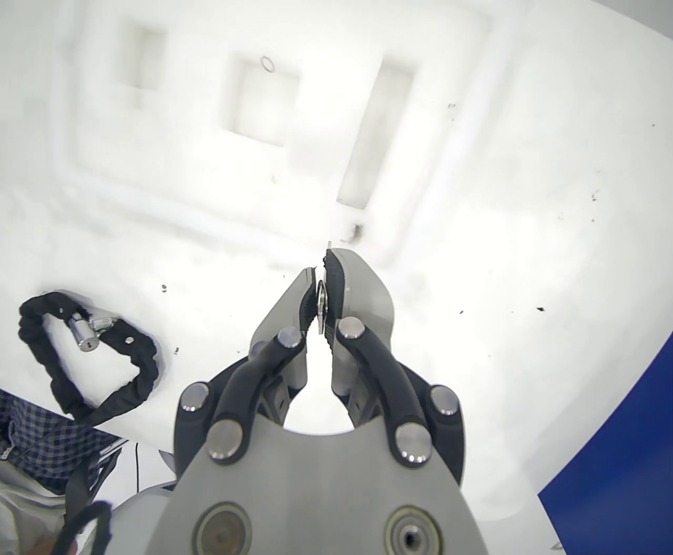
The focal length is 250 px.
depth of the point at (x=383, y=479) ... 5.2 centimetres
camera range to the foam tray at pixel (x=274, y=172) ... 18.4 centimetres
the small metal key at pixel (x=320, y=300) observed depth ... 11.5 centimetres
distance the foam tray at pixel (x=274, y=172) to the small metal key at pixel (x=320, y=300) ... 11.5 centimetres
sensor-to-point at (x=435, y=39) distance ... 14.5 centimetres
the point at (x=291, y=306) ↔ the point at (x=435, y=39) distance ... 18.2 centimetres
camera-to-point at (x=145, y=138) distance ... 18.1 centimetres
